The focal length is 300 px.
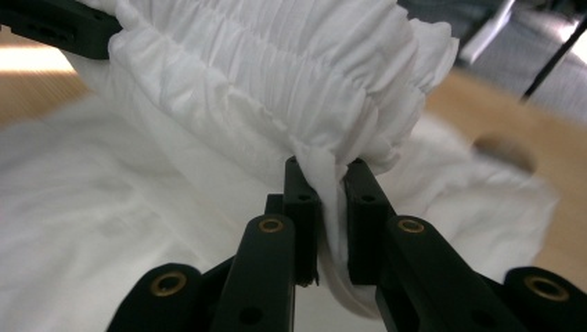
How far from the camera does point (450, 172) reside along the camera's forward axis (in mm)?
241

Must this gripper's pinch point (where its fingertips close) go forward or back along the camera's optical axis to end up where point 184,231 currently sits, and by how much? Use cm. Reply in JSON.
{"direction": "forward", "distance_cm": 9.7}

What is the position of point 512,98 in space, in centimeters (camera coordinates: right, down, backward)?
(21.8, -6.6, -29.6)

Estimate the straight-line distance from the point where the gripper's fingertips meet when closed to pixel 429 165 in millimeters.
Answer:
169

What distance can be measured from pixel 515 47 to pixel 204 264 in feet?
5.696

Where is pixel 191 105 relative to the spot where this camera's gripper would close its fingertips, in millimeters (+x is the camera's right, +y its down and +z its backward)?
(-47, -29, -2)

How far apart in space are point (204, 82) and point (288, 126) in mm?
41

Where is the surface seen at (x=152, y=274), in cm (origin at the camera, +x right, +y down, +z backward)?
(-2.7, 2.1, -5.8)

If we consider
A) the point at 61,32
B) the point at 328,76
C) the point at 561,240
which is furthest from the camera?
the point at 561,240

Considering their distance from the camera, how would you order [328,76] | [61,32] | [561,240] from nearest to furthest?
[328,76], [61,32], [561,240]

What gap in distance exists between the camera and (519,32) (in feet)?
4.809

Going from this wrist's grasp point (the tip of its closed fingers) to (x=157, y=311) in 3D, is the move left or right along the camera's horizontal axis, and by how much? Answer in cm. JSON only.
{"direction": "left", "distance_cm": 3.1}

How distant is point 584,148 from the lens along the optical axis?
25.9 cm

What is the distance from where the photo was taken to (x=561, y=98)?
1188 mm

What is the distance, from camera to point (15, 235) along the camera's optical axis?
0.204 m

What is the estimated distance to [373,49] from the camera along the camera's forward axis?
86 mm

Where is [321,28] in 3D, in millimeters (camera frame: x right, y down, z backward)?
(9, -41, -89)

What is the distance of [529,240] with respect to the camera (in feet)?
0.684

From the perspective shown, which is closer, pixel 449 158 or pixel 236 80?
pixel 236 80

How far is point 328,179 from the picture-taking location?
0.279 ft

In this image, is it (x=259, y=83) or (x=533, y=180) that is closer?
(x=259, y=83)

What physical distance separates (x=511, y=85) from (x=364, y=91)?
1480mm

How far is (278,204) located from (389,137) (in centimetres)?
4.8

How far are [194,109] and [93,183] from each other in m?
0.170

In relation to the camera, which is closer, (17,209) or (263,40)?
(263,40)

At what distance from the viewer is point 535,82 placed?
3.261 feet

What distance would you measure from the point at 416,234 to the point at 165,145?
114 mm
